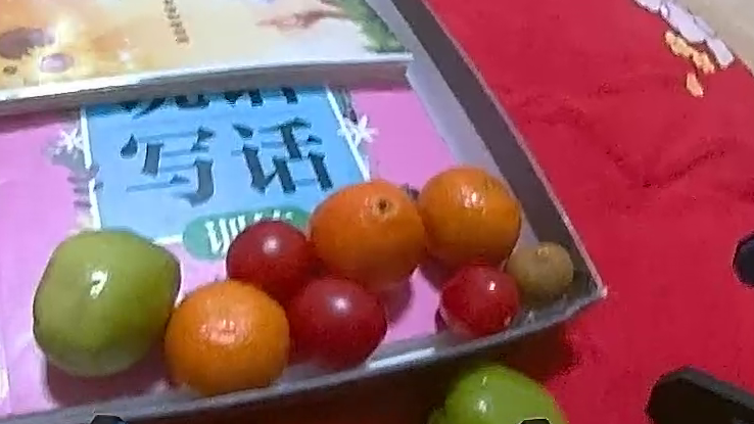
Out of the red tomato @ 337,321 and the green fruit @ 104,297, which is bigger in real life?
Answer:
The green fruit.
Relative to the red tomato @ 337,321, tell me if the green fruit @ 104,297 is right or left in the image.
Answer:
Left.
